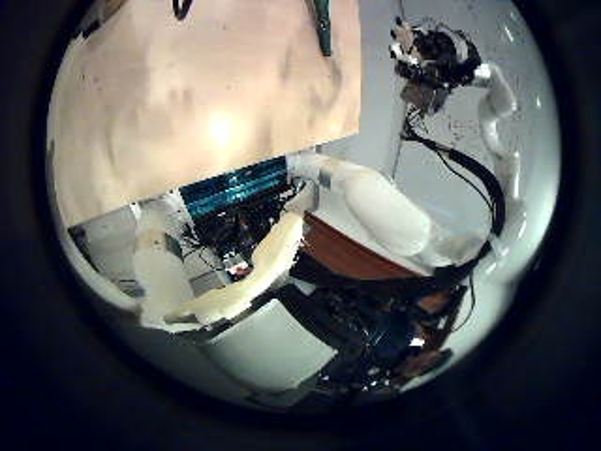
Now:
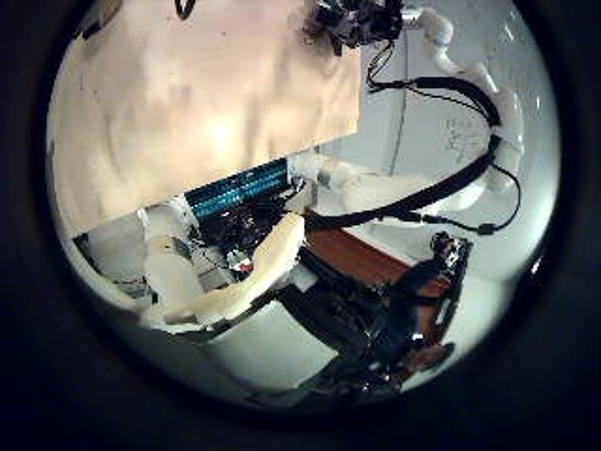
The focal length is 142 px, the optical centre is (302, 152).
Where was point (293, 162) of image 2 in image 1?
[293, 161]
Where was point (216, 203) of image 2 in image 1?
[213, 202]
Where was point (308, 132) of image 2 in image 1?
[310, 132]
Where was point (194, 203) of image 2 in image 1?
[189, 201]
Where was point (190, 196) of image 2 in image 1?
[186, 193]
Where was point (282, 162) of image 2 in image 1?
[281, 161]
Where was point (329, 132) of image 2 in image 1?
[331, 132]
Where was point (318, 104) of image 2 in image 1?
[320, 103]
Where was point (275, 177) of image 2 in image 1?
[273, 177]
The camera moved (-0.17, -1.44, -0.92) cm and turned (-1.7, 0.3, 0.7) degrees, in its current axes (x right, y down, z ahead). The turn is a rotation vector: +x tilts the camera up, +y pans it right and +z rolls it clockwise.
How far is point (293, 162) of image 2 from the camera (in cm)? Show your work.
In image 1: (293, 161)
Lens distortion: small
With the camera's turn undone = (293, 161) rotated by (1.7, -0.3, -0.7) degrees = (292, 157)
Disparity in y = 157 - 162 = -5 px, too small to triangulate
Depth: about 47.8 cm
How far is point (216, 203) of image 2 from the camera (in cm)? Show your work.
In image 1: (213, 202)
Lens distortion: too large to triangulate
Depth: about 33.8 cm
